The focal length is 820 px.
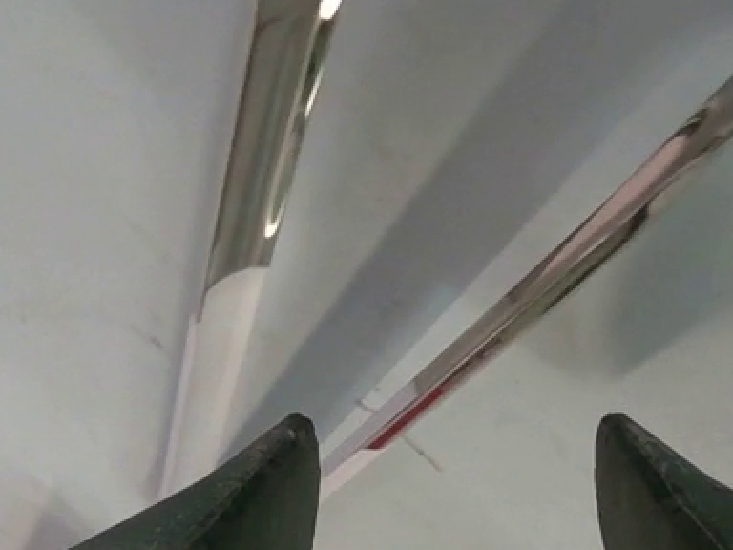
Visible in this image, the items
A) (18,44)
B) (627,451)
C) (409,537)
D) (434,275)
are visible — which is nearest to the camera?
(627,451)

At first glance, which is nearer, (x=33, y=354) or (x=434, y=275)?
(x=434, y=275)

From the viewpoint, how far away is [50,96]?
190 mm

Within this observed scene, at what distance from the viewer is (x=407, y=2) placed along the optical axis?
13.3 centimetres

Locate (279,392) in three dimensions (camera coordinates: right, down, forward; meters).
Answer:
(-0.021, 0.029, 0.206)

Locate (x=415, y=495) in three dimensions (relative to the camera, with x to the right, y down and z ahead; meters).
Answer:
(0.012, 0.055, 0.201)

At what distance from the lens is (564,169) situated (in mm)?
134

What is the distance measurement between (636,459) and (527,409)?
55 mm

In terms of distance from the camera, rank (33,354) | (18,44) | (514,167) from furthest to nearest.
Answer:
(33,354) > (18,44) > (514,167)

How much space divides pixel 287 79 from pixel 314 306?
0.05 meters

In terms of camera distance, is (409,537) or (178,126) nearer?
(178,126)

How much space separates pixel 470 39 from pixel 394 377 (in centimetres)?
7.9

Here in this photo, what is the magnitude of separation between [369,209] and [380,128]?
0.057 ft

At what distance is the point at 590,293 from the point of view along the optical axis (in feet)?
0.47

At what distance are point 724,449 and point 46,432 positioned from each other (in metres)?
0.22

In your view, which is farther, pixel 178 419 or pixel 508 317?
pixel 178 419

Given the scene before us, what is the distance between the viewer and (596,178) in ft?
0.43

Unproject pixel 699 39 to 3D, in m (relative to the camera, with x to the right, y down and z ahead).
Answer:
(0.047, -0.033, 0.112)

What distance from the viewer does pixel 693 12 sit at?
111 millimetres

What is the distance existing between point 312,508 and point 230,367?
0.07 m

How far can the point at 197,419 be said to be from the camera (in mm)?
232

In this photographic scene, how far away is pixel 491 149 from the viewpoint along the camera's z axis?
0.14m

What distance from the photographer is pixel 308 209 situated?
16.8 cm
